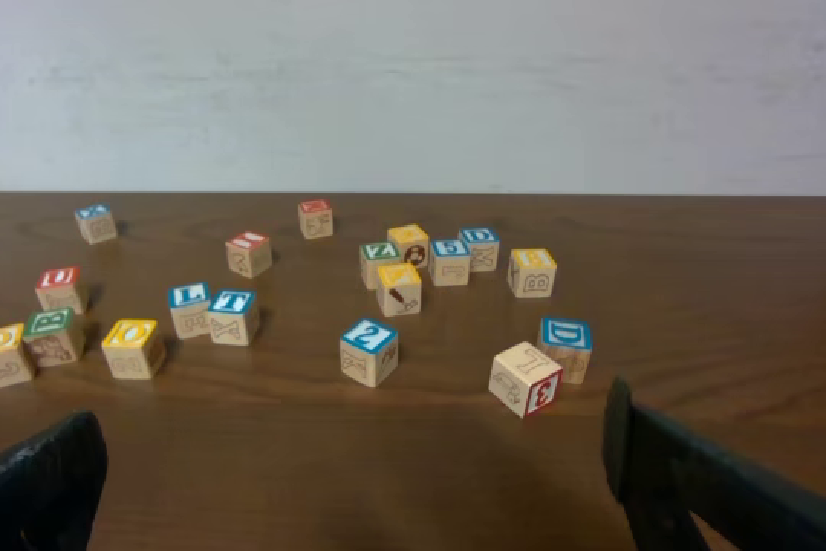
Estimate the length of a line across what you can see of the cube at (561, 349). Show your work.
Actual size ≈ 3.2 cm
Edges: (537, 345), (589, 354)
Size in the image = √((589 − 537)² + (354 − 345)²) = 53 px
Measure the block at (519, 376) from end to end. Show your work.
Actual size ≈ 4.6 cm
Edges: (494, 357), (553, 401)
Size in the image = √((553 − 494)² + (401 − 357)²) = 74 px
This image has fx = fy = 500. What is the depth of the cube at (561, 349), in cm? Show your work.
Depth = focal length × actual size / size in the image = 500 × 3.2 / 53 = 30.2 cm
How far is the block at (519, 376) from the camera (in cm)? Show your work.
Depth = focal length × actual size / size in the image = 500 × 4.6 / 74 = 31.1 cm
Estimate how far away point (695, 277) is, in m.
0.429
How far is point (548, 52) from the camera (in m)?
0.516
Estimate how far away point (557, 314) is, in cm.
39.2
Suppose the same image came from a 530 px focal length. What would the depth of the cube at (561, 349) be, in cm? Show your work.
Depth = focal length × actual size / size in the image = 530 × 3.2 / 53 = 32.0 cm
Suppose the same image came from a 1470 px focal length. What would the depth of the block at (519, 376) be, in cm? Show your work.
Depth = focal length × actual size / size in the image = 1470 × 4.6 / 74 = 91.4 cm
